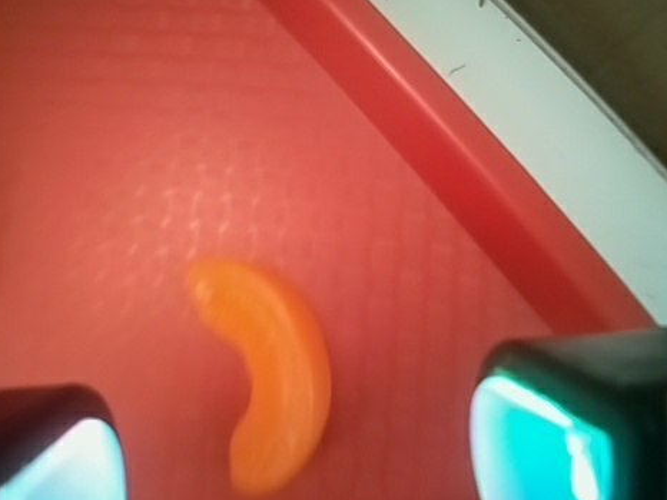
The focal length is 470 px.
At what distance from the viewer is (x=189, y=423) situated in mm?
125

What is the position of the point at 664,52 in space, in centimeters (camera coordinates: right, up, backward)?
(9.7, 5.8, -13.5)

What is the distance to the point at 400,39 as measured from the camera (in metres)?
0.124

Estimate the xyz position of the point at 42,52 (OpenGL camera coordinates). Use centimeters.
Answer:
(-8.9, 6.1, -13.4)

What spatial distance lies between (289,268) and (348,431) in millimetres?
47

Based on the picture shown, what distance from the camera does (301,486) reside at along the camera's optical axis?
0.409ft

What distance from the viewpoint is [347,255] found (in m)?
0.133

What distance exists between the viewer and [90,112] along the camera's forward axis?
0.133 metres

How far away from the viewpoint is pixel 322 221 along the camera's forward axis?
133mm

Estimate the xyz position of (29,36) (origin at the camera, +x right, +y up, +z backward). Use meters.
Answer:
(-0.094, 0.066, -0.135)

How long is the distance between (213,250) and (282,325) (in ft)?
0.099

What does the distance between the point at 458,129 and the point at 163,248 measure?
3.37 inches

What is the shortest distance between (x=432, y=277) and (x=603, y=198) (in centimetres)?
6.2

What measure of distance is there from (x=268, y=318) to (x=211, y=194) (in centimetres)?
4.0

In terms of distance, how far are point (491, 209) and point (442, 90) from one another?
1.32 inches

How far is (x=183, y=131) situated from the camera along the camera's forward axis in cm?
13.4

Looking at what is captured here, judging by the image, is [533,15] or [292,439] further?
[533,15]

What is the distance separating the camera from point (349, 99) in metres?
0.138

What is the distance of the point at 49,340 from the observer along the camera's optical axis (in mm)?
125
